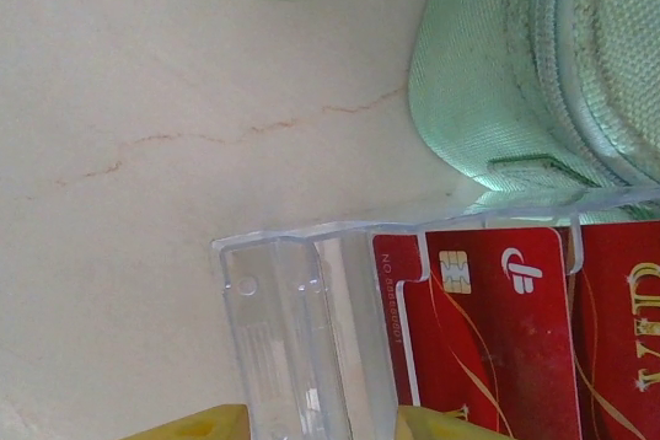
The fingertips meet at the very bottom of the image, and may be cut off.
Are my fingertips within 2 cm of the red card near (487,318)?
No

